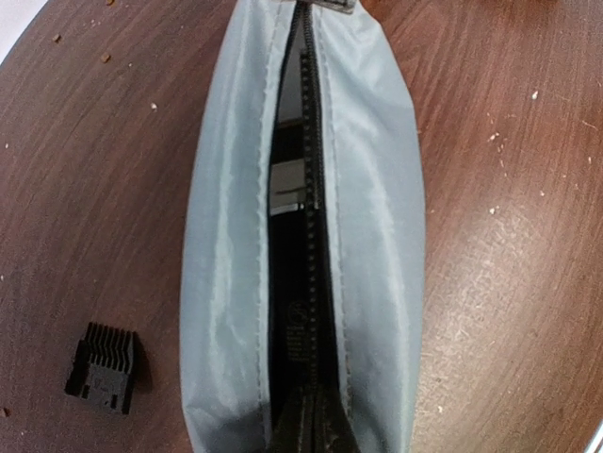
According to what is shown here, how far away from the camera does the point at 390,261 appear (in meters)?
0.079

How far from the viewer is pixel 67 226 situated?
7.19 inches

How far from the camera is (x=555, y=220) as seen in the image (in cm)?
16.6

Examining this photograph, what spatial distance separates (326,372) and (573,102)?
265 mm

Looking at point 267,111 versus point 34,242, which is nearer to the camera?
point 267,111

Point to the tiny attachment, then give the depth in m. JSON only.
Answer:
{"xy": [104, 368], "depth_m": 0.161}

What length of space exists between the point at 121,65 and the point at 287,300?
0.238 metres

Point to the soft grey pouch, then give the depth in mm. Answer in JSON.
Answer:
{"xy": [377, 189], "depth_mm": 82}

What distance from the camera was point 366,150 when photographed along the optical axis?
0.083 meters

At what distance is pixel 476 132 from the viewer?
175 mm

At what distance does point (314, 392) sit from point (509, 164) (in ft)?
0.594

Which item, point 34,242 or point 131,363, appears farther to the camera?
point 34,242

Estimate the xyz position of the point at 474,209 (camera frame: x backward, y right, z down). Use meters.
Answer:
(-0.170, 0.097, -0.015)

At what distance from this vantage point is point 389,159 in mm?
85

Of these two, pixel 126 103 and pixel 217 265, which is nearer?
pixel 217 265

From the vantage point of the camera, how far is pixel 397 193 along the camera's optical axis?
84 mm

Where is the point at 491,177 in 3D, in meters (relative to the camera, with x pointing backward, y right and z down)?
(-0.172, 0.112, -0.036)

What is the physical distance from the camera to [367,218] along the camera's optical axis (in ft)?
0.264

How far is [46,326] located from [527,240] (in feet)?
1.115
